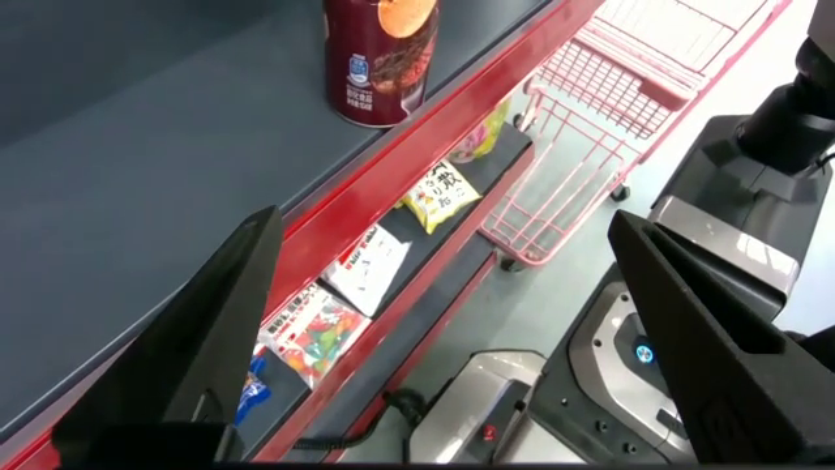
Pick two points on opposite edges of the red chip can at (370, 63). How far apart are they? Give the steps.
Real size ≈ 5.9 cm
Edge pixels: (326, 63), (428, 63)
Size in the image = 428 − 326 = 102 px
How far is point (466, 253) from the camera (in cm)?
118.6
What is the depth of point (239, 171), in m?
0.244
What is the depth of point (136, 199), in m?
0.227
